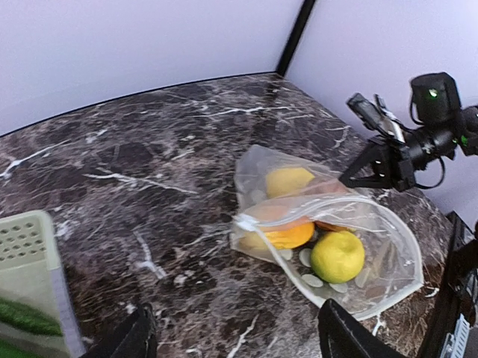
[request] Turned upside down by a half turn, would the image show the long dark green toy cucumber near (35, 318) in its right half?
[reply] Yes.
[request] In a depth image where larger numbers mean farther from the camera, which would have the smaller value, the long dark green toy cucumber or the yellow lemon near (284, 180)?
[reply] The long dark green toy cucumber.
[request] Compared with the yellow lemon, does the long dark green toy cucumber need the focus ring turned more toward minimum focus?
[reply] Yes.
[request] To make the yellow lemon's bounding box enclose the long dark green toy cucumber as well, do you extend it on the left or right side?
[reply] Left.
